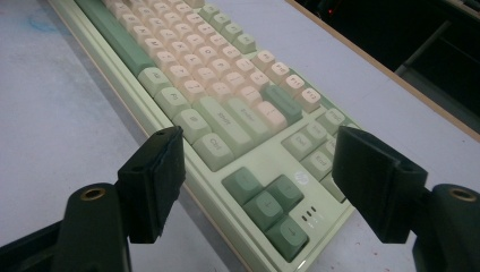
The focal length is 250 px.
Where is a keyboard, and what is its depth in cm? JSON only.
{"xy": [193, 74], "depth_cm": 19.6}
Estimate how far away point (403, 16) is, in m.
1.395
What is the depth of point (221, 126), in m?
0.165
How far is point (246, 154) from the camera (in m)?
0.164
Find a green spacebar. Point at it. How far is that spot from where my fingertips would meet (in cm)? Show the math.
Where the fingertips would meet: pixel (258, 150), depth ≈ 11.2 cm
Green spacebar: pixel (137, 60), depth ≈ 18.2 cm
Ahead = object depth - fingertip depth = 18.2 - 11.2 = 7.0 cm
Right of the fingertips ≈ -8.4 cm
Down from the fingertips ≈ -6.2 cm
Straight-line distance = √(ahead² + right² + down²) = √(7.0² + (-8.4)² + (-6.2)²) = 12.6 cm
